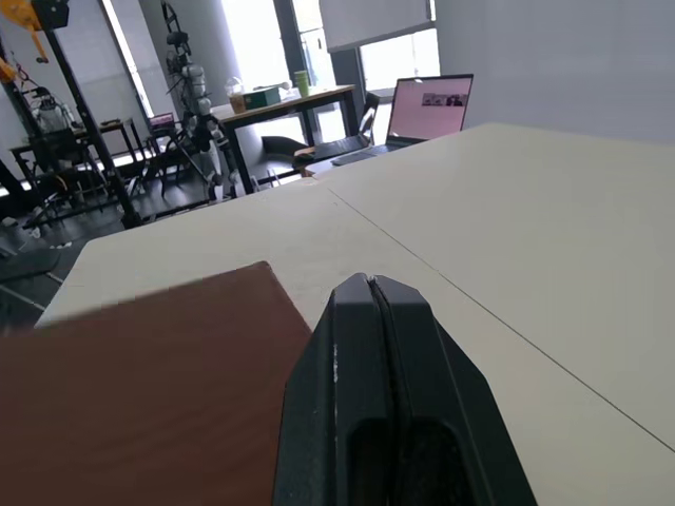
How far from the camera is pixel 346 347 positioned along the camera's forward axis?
0.219 feet

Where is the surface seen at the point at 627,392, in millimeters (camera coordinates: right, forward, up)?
(154, 218, -74)

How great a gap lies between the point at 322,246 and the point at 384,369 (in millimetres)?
410

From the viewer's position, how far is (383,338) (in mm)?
70

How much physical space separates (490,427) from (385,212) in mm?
474

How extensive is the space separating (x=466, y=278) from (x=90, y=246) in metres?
0.605

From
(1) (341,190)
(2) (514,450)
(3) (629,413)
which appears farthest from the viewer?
(1) (341,190)

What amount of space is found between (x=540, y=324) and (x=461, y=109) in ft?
3.167

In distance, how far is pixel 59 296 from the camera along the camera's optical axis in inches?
19.81

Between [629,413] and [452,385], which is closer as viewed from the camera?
[452,385]

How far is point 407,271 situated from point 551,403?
18.1 cm

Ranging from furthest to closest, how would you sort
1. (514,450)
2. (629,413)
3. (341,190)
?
(341,190) > (629,413) > (514,450)

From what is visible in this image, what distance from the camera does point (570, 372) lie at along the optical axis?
0.783ft

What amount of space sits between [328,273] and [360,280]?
321 mm

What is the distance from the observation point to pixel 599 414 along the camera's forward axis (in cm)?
21.1

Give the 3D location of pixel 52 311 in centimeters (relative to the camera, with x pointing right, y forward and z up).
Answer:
(-33.0, 47.1, -6.6)

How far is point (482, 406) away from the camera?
2.49 inches

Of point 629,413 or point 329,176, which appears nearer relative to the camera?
point 629,413

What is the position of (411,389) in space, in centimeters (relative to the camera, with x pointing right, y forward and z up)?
(1.1, 6.1, -2.0)

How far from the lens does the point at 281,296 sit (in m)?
0.222

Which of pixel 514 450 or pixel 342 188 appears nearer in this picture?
pixel 514 450

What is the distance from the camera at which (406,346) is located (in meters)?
0.067

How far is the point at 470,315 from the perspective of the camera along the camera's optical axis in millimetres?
305
